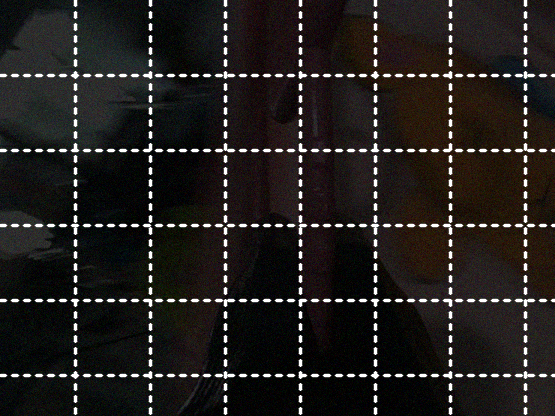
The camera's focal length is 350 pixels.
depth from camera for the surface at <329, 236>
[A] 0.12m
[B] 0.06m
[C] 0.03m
[B] 0.06m
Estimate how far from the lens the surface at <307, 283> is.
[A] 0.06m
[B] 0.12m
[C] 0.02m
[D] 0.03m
[A] 0.06m
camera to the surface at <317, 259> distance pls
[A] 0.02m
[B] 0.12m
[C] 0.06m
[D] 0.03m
[C] 0.06m
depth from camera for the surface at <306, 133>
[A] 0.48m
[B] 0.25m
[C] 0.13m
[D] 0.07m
[D] 0.07m
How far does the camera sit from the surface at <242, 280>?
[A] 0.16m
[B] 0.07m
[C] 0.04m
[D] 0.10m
[B] 0.07m
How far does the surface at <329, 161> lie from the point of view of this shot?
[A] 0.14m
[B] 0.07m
[B] 0.07m
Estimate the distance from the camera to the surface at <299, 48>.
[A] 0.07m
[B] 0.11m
[A] 0.07m
